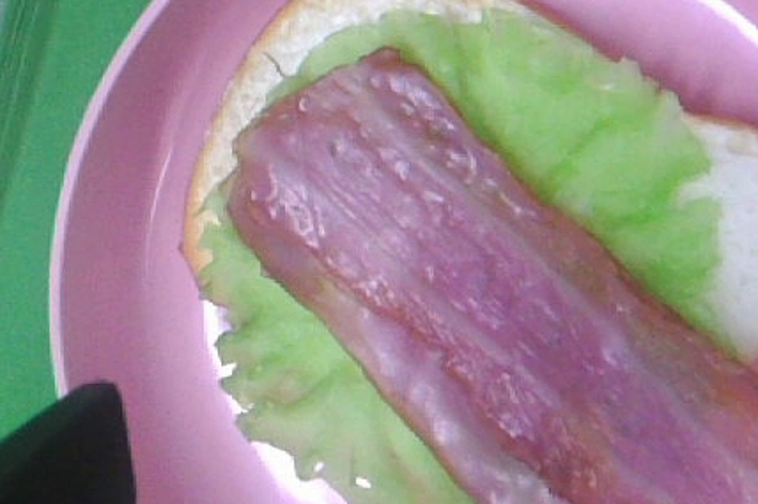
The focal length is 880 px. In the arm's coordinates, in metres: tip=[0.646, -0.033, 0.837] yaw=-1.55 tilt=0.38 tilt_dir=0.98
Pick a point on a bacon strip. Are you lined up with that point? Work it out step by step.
Bacon strip: at (468, 296)
Where the gripper would land: (533, 304)
Gap right in the image ≈ -0.013 m
Gap up in the image ≈ 0.001 m
Image right, in the arm's axes = (cos(yaw), sin(yaw)) = (cos(-1.55), sin(-1.55)) = (0.021, -1.000)
Image up, in the arm's axes = (-sin(yaw), cos(yaw)) = (1.000, 0.021)
Move = gap right · image right + gap up · image up = -0.013 · (0.021, -1.000) + 0.001 · (1.000, 0.021) = (0.001, 0.013) m
New position = tip + move = (0.646, -0.033) + (0.001, 0.013) = (0.647, -0.020) m
Length of the move = √(0.001² + 0.013²) = 0.013 m
Lined up (within 0.02 m)? 0.013 < 0.02, so yes
